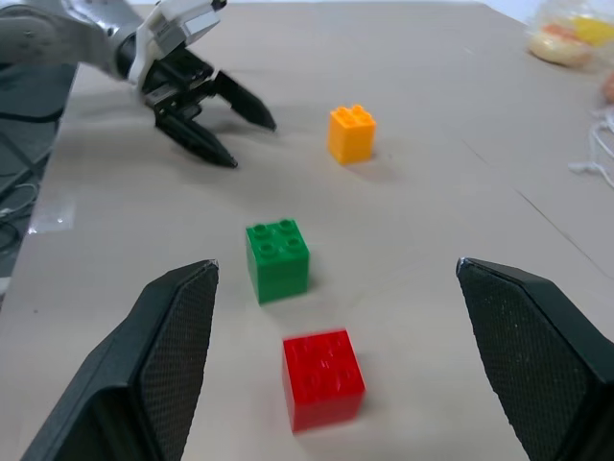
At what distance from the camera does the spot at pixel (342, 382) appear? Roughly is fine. 17 centimetres
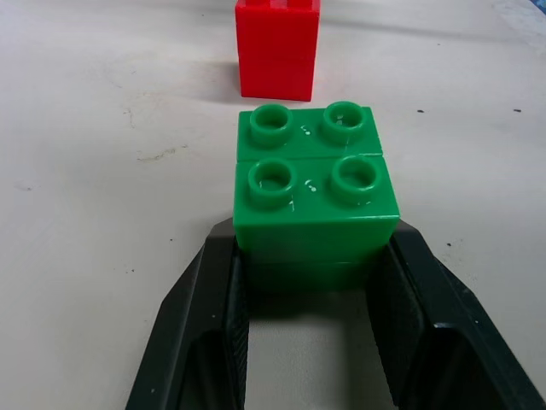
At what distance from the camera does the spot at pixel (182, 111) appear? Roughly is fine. 16 centimetres
